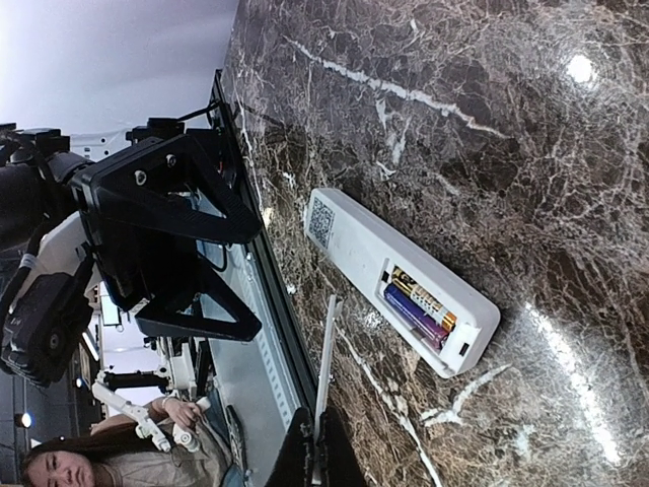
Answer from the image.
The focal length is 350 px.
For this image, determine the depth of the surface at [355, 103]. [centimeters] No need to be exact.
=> 22cm.
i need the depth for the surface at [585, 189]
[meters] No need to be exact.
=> 0.10m.
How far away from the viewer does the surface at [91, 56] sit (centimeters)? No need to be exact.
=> 48cm.
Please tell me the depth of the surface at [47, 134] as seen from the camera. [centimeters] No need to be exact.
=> 22cm.
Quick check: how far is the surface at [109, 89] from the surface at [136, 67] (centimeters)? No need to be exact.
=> 7cm.
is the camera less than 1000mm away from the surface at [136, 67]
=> Yes.
